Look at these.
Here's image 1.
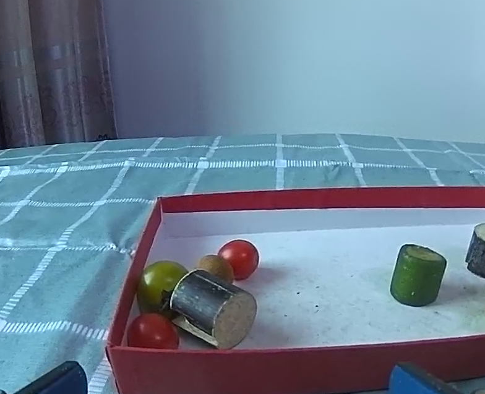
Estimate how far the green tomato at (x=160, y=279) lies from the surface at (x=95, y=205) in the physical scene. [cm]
About 21.7 centimeters
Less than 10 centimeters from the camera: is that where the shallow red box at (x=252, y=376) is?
No
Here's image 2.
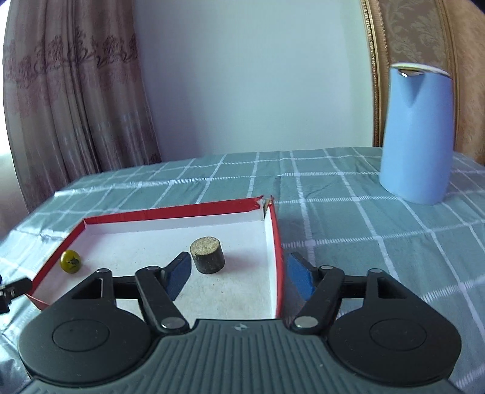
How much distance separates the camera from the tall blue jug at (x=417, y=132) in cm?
About 26.1 centimeters
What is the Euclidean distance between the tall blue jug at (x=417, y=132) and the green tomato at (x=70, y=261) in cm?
About 54.8 centimeters
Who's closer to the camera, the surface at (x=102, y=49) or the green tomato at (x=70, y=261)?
The green tomato at (x=70, y=261)
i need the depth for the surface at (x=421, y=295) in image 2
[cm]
About 15.7 centimeters
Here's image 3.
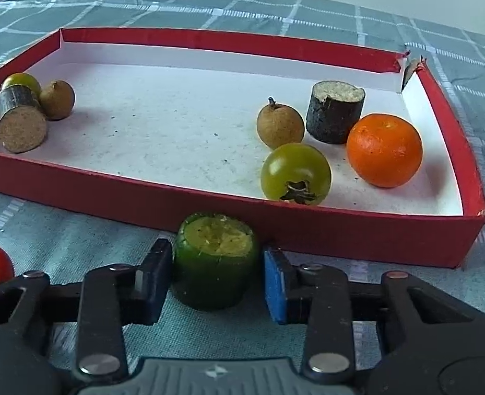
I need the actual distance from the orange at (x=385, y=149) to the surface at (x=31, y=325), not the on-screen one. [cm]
About 18.3 centimeters
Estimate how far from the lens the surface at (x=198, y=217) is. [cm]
About 15.0 centimeters
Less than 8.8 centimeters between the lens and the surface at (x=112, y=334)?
Yes
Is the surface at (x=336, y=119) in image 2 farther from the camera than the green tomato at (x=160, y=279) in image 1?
Yes
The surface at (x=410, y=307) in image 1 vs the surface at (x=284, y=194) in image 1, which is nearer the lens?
The surface at (x=410, y=307) in image 1
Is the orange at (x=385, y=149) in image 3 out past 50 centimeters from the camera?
No
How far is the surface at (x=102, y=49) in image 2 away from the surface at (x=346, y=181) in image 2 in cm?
About 132.5 centimeters
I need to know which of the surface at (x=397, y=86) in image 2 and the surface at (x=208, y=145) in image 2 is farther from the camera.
The surface at (x=208, y=145) in image 2
